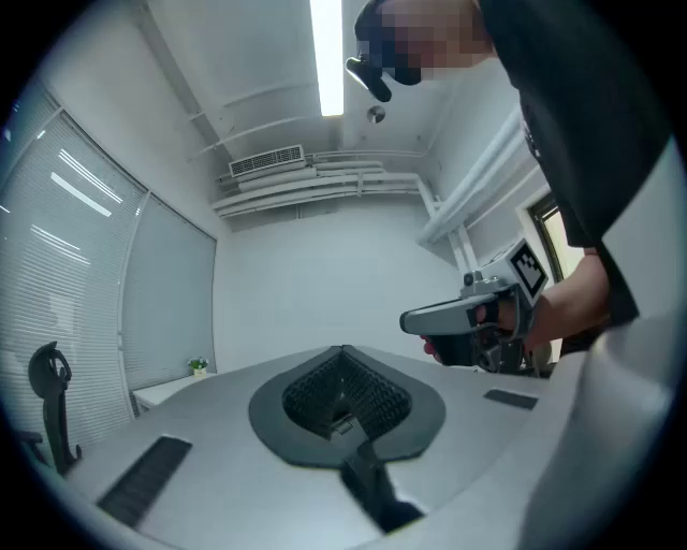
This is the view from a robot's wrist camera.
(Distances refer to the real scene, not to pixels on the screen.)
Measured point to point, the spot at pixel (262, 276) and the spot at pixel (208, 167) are 5.4 ft apart.
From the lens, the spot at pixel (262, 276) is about 6.7 ft away.
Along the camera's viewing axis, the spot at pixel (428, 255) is 7.3 ft out.
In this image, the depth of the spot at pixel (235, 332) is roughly 6.0 ft.
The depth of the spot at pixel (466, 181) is 4.2 ft.
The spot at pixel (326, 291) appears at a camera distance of 6.7 ft.
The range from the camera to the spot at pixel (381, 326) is 6.4 ft.
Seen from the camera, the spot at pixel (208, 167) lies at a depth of 4.9 ft.
